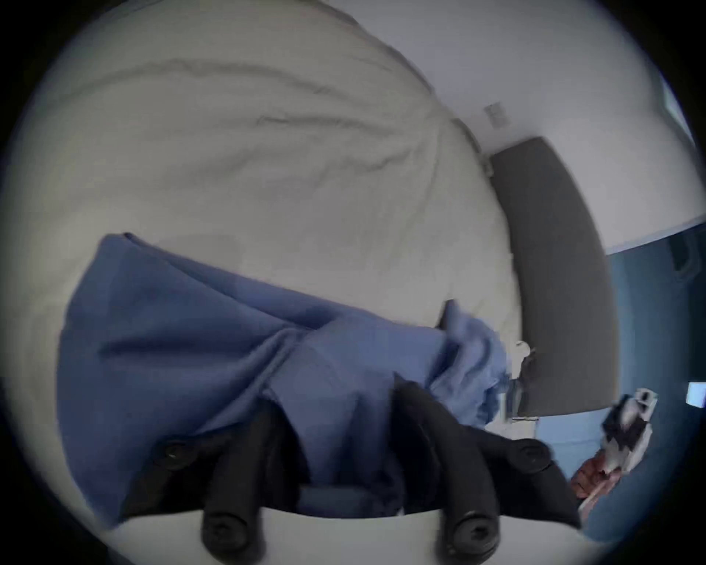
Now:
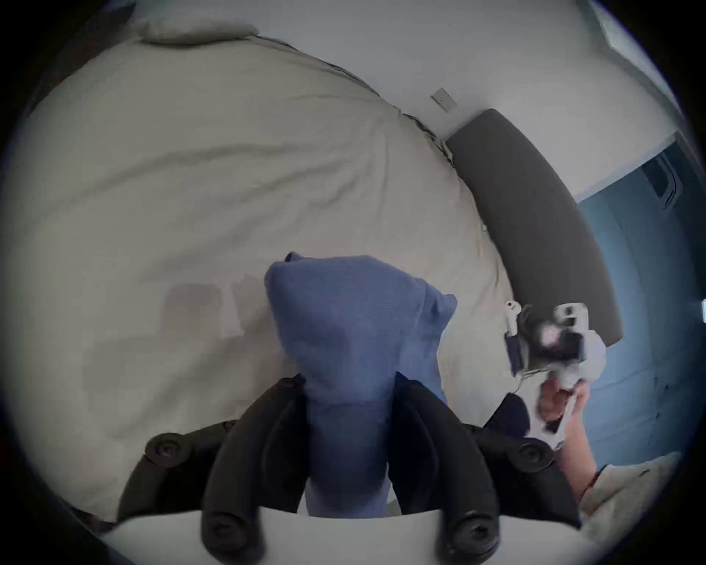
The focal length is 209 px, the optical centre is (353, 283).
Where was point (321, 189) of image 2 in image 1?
[363, 145]
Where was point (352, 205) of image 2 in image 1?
[398, 179]
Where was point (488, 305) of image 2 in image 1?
[503, 343]
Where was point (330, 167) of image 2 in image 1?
[378, 127]
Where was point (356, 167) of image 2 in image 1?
[407, 142]
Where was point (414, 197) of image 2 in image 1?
[460, 200]
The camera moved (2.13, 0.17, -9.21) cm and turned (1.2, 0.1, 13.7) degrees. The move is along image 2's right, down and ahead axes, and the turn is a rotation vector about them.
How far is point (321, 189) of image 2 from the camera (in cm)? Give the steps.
Same point in image 1: (363, 145)
Lens distortion: too large to triangulate
Depth by eye ≈ 26.7 cm
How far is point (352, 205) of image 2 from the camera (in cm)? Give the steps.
Same point in image 1: (398, 179)
Lens distortion: too large to triangulate
Depth by eye ≈ 29.6 cm
